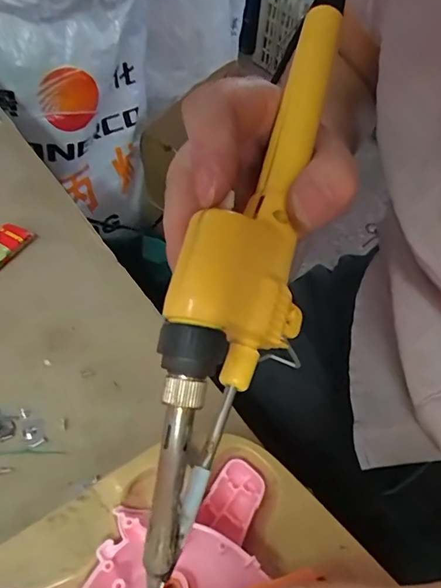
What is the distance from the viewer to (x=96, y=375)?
263 millimetres

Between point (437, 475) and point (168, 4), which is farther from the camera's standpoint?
point (168, 4)

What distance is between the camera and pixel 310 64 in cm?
17.9

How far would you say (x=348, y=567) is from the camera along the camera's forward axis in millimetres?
183

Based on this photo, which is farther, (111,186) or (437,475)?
(111,186)

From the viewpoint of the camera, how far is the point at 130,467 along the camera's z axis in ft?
0.59

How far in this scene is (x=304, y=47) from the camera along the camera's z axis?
0.589 ft

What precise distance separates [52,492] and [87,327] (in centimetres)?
9.4

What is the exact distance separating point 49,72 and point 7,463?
20.65 inches

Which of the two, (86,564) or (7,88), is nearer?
(86,564)

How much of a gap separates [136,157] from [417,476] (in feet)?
2.29

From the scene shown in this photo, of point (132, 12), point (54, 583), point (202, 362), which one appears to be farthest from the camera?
point (132, 12)

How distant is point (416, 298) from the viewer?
0.844 feet

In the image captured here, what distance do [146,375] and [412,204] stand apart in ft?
0.55

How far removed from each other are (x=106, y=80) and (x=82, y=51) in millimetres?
56

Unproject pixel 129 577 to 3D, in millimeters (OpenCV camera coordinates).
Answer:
(-34, 108, 178)

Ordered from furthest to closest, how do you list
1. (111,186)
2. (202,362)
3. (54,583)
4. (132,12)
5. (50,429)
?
(111,186) > (132,12) > (50,429) > (54,583) > (202,362)

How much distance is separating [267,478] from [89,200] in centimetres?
63.3

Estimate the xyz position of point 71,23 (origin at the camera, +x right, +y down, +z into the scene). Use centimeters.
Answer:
(-18.4, -33.5, 58.0)

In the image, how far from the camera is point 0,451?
232mm

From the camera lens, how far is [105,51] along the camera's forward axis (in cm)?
61.9

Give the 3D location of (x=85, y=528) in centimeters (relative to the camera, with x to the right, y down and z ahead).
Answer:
(-4.9, 8.5, 17.1)

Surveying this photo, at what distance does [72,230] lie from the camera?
333 millimetres
